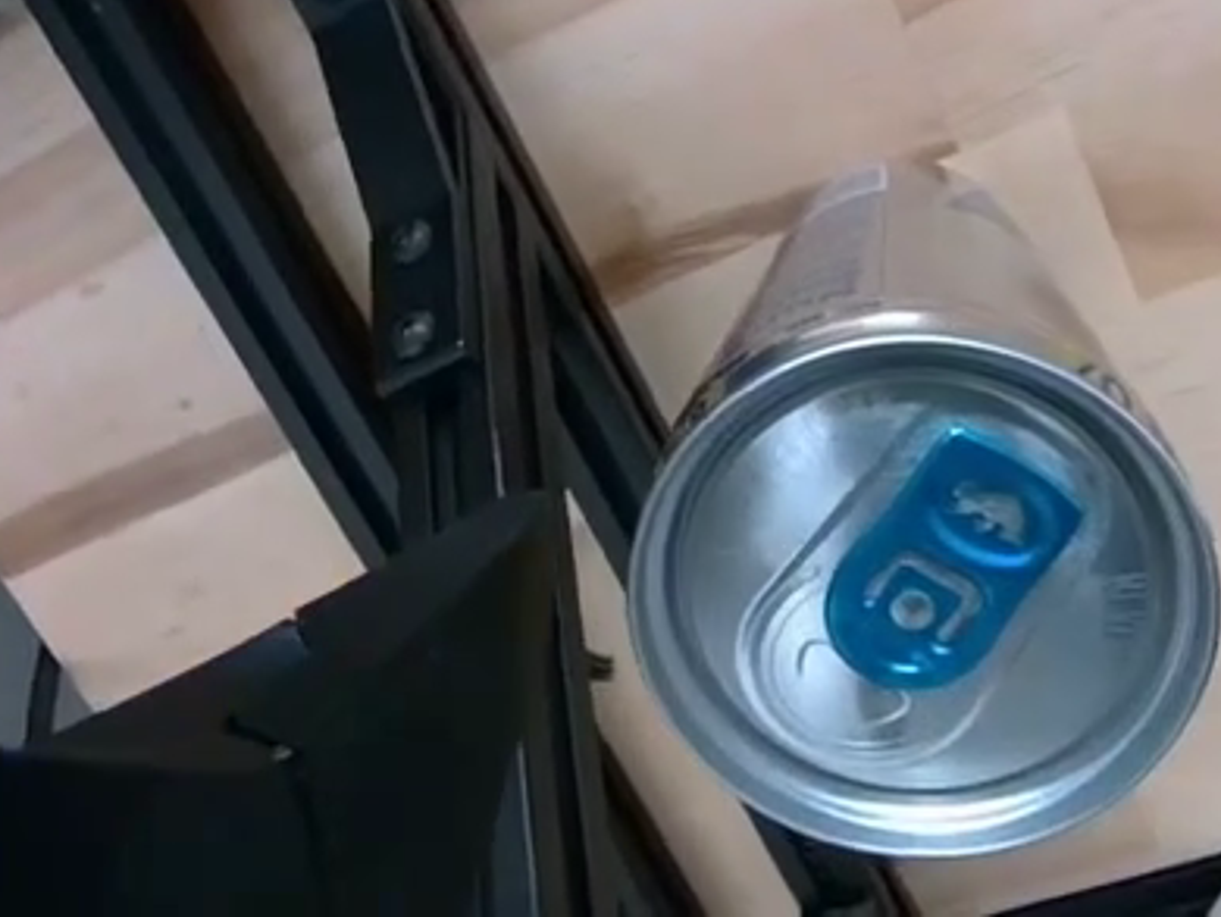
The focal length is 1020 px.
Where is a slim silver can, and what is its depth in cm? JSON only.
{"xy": [959, 417], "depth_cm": 8.7}
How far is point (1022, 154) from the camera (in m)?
0.207
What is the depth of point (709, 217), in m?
0.218
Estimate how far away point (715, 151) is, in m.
0.214
